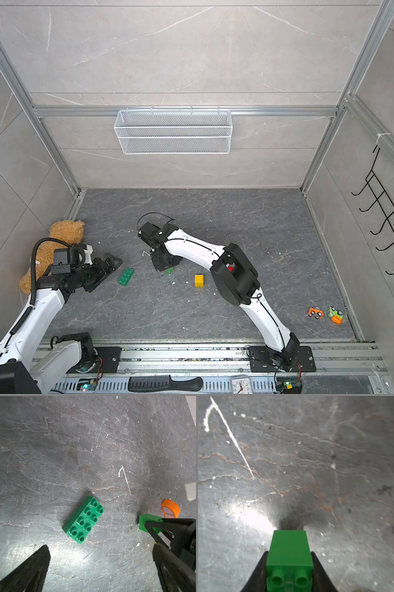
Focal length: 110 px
Q1. What lateral offset do the fingertips have to make up to be aligned with the small green brick at (144, 519)?
(A) left: 9.7 cm
(B) right: 9.7 cm
A1. B

